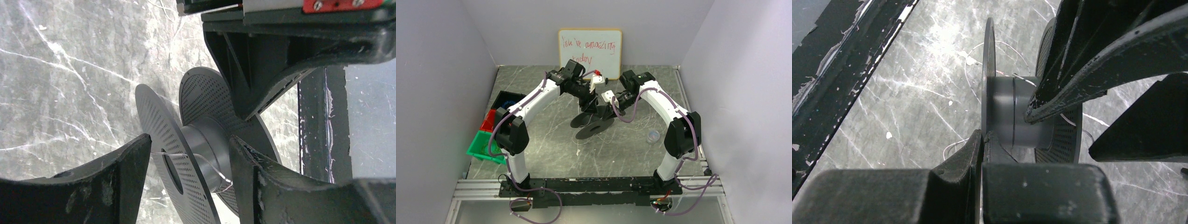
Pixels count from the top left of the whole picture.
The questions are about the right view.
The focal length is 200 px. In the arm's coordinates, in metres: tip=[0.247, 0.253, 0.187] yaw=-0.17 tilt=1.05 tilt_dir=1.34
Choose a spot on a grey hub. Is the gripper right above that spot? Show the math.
Grey hub: at (1009, 112)
Going straight down, the gripper lands at: (978, 141)
Gap right in the image ≈ 0.023 m
Gap up in the image ≈ 0.023 m
Image right, in the arm's axes = (cos(yaw), sin(yaw)) = (cos(-0.17), sin(-0.17)) = (0.986, -0.169)
Image up, in the arm's axes = (-sin(yaw), cos(yaw)) = (0.169, 0.986)
Move = gap right × image right + gap up × image up = 0.023 × (0.986, -0.169) + 0.023 × (0.169, 0.986) = (0.027, 0.019) m
New position = tip + move = (0.247, 0.253) + (0.027, 0.019) = (0.274, 0.272) m
Distance to move = √(0.027² + 0.019²) = 0.033 m
Lined up (within 0.02 m)? 0.033 ≥ 0.02, so no
